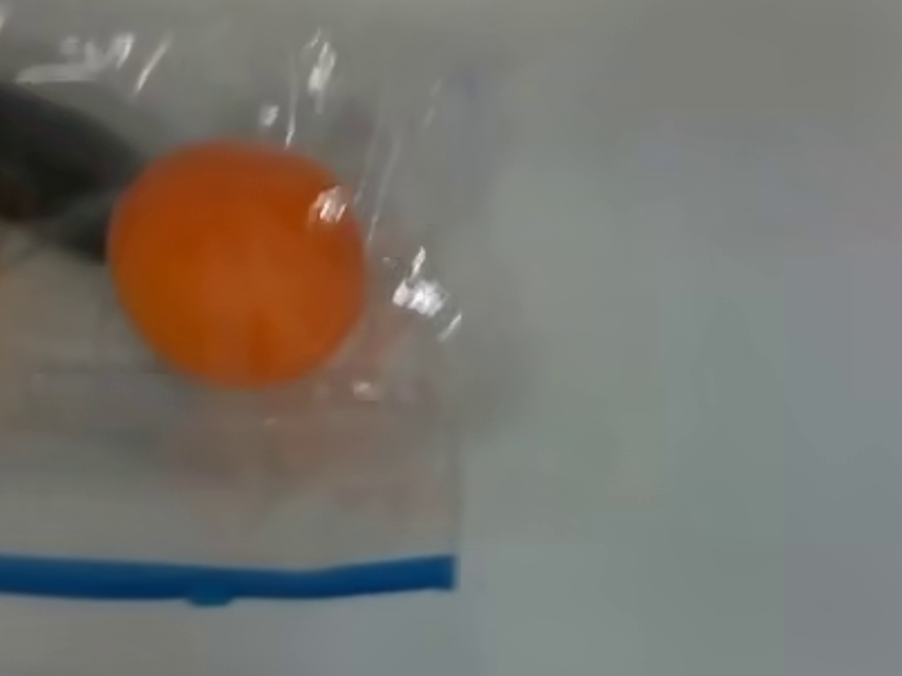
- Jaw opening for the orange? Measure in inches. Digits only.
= 3.1
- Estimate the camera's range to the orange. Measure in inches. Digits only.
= 16.0
